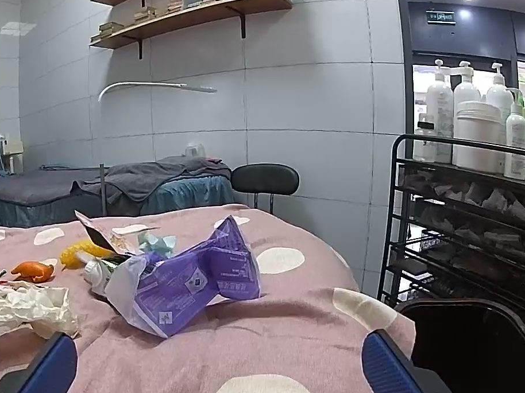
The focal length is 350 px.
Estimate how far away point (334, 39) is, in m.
1.259
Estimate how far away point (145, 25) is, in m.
1.570
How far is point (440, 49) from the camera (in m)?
3.164
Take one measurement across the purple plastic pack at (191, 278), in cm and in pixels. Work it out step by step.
Actual size ~ 14.3 cm
Endpoints: (118, 311), (251, 252)
Apparent size = sqrt((251 - 118)**2 + (311 - 252)**2) = 145 px
